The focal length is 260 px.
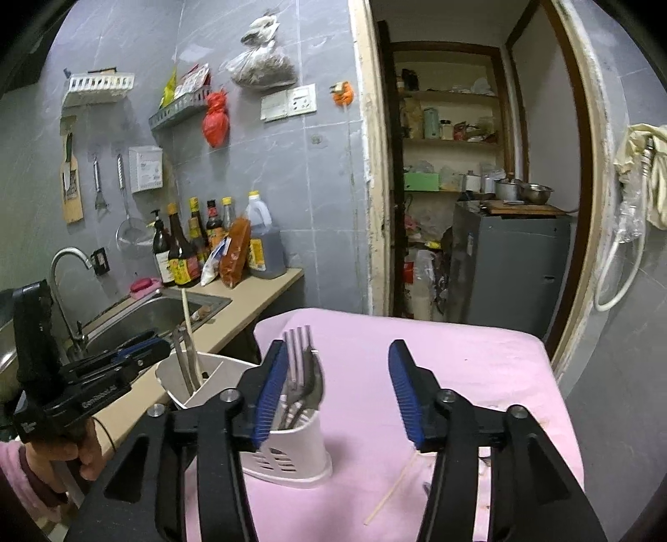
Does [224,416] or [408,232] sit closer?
[224,416]

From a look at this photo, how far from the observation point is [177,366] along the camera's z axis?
0.237m

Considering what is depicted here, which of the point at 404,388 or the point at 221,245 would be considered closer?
the point at 404,388

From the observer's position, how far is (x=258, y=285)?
0.695 m

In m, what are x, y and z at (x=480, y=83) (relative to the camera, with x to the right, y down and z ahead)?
(1.045, -1.429, 1.201)

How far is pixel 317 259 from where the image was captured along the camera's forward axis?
29.89 inches

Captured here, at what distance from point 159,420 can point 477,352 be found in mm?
434

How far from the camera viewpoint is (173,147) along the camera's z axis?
76.0 centimetres

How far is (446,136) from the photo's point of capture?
4.941ft

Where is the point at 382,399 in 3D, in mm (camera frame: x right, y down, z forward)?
(66, 164, 326)

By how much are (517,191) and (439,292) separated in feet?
2.858

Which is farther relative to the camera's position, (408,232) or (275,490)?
(408,232)

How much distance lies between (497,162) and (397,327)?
1813mm

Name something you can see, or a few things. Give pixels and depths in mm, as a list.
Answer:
- pink-covered counter (459,367): 354 mm
- white slotted plastic caddy (288,442): 167 mm
- steel forks (298,355): 164 mm

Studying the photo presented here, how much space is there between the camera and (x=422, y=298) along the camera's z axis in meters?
1.620

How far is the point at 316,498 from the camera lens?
198mm

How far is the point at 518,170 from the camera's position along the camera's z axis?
1303 millimetres

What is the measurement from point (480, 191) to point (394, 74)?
986 mm
